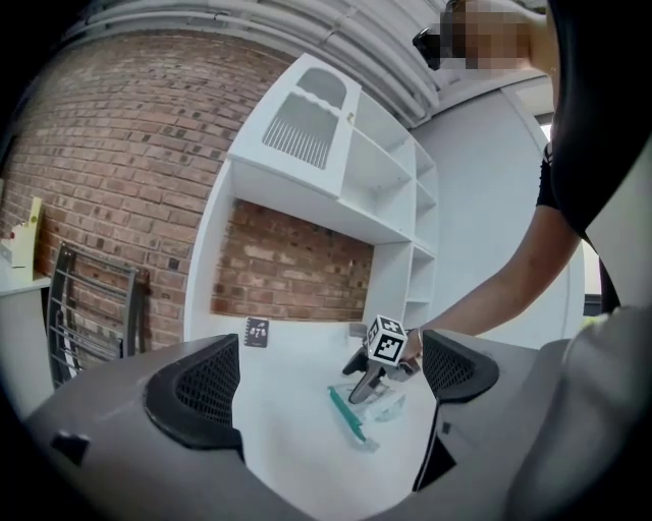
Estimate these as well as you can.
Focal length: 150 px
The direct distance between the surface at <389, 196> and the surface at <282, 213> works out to 55.4 centimeters.
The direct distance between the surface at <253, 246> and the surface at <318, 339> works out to 48.4 centimeters.
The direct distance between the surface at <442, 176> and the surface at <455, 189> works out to 16.9 centimeters.
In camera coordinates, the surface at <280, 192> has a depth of 42.4 centimeters.
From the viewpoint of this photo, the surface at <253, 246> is 58.5 centimeters away.
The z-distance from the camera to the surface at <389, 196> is 76.2 centimeters.
